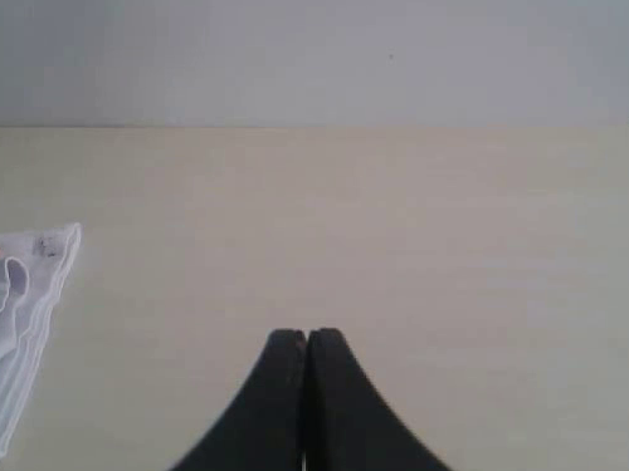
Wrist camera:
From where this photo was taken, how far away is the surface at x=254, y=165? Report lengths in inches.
23.9 inches.

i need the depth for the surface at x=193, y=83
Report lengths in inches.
25.5 inches.

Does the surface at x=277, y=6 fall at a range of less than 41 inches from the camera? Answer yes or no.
Yes.

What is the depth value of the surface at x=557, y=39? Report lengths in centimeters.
61.0 centimeters.

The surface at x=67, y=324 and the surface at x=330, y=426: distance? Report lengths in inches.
14.5 inches.

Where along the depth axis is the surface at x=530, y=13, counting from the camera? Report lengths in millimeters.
592 millimeters.

